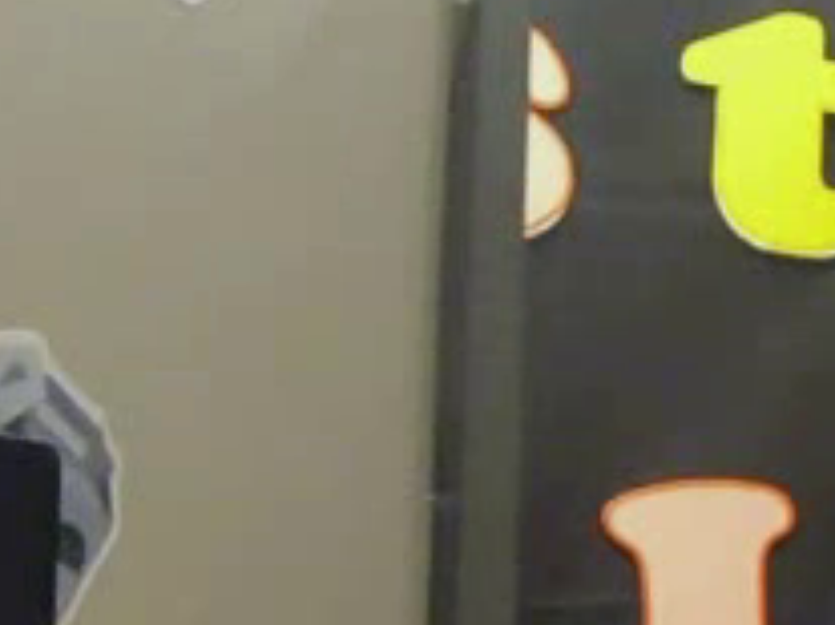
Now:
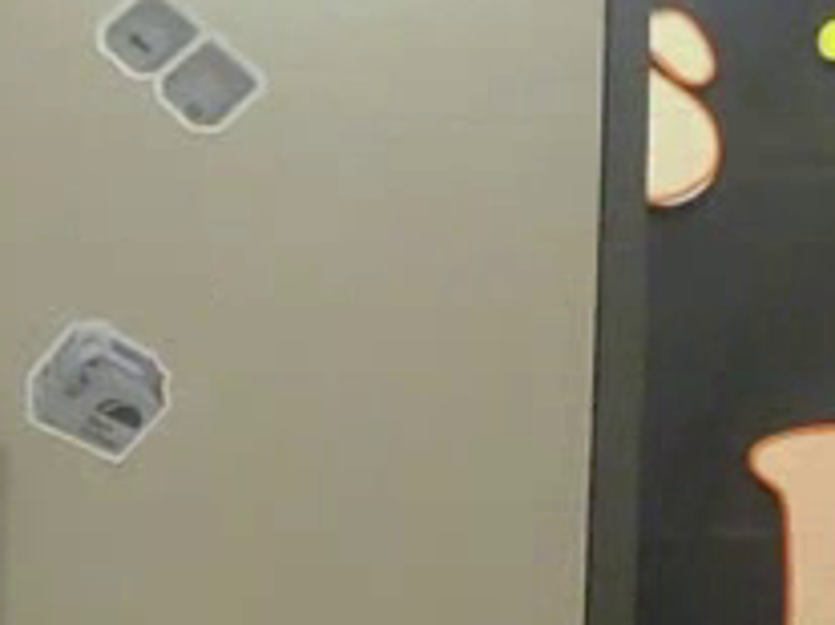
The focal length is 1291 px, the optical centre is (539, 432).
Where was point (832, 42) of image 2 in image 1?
[696, 64]
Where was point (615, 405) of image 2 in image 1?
[492, 501]
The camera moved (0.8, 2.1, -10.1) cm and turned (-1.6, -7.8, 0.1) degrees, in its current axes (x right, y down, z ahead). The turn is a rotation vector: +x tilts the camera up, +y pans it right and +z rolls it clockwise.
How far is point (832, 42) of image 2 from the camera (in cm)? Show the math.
In image 1: (696, 64)
Lens distortion: too large to triangulate
Estimated depth ≈ 125.3 cm
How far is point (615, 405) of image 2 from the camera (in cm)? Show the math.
In image 1: (492, 501)
Lens distortion: too large to triangulate
Estimated depth ≈ 43.1 cm
